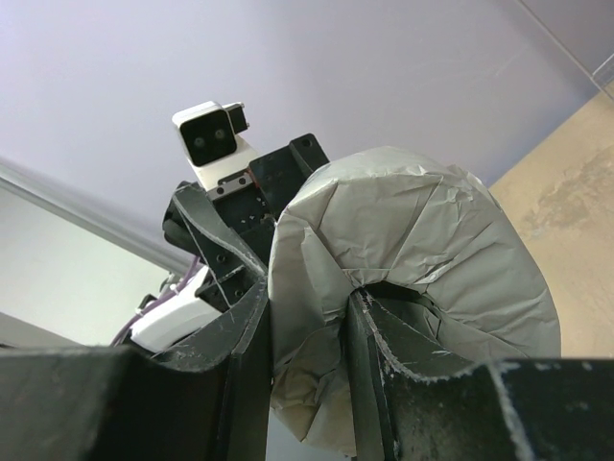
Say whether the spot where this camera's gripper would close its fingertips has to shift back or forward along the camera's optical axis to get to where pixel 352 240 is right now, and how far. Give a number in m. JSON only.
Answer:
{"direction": "back", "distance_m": 0.032}

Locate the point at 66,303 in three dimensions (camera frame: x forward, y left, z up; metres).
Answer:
(2.688, 1.786, -0.480)

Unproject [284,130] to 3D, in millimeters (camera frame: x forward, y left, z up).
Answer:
(652, 52, 183)

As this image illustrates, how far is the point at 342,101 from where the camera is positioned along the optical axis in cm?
61.4

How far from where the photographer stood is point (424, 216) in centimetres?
11.4

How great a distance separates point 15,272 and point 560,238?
3251 mm

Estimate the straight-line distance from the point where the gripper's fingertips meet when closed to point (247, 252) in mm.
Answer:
104

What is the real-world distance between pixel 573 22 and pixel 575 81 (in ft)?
0.277

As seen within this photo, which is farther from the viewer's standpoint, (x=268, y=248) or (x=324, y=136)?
(x=324, y=136)

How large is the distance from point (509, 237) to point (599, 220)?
1.374ft

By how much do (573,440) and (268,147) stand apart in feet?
2.215

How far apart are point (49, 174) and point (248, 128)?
16.98 inches

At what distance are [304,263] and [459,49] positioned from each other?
56.3 cm

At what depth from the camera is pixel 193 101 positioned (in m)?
0.634

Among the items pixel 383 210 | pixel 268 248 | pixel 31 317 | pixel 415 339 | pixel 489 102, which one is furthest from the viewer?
pixel 31 317

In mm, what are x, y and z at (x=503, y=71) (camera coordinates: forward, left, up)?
(565, -285, 249)

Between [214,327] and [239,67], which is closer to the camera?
[214,327]

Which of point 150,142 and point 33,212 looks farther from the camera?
point 33,212

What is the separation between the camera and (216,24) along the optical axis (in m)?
0.559

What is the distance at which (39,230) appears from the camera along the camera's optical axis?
2.746 m

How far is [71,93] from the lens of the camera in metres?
0.644

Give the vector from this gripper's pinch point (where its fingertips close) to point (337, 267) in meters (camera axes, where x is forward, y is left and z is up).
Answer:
(-0.032, -0.008, 0.008)

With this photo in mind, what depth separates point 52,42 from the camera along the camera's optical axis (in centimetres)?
59.6

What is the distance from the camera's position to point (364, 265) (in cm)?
12.1

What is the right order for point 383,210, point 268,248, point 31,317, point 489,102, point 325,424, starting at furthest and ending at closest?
point 31,317 > point 489,102 > point 268,248 > point 325,424 > point 383,210

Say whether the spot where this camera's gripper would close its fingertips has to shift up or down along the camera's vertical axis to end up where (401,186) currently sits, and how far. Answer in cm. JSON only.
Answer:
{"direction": "up", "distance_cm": 3.2}

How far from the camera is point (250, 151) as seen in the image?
33.2cm
